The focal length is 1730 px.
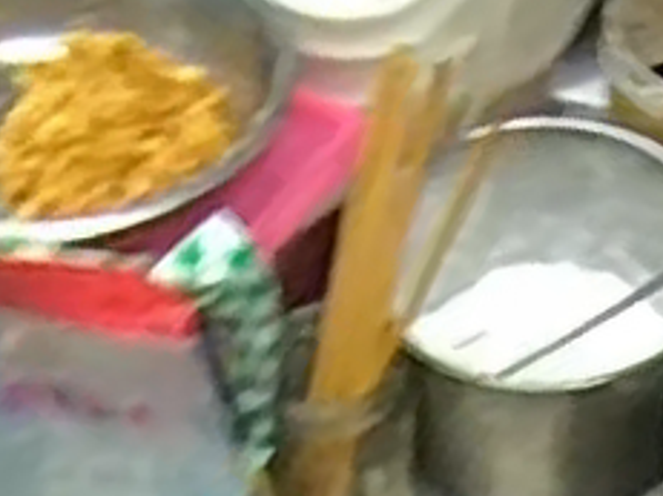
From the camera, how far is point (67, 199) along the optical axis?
0.683 m

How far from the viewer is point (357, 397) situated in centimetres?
71.2

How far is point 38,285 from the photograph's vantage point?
51.4cm

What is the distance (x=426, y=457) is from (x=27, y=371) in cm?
25.4

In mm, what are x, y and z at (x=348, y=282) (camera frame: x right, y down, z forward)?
(7, 14, 696)

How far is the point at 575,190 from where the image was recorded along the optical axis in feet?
2.631

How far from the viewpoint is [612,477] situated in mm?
746

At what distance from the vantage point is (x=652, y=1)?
2.730 feet

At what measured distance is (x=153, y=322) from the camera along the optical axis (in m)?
0.507

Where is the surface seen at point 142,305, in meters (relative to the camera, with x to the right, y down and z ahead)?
(-0.054, 0.016, 0.506)

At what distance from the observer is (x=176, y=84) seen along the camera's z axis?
700 millimetres

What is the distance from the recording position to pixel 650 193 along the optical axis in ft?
2.572

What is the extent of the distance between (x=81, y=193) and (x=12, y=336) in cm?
14.6

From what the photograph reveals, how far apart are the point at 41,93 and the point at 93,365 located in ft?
0.656

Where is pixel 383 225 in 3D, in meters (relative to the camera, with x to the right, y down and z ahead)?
(0.021, -0.009, 0.690)
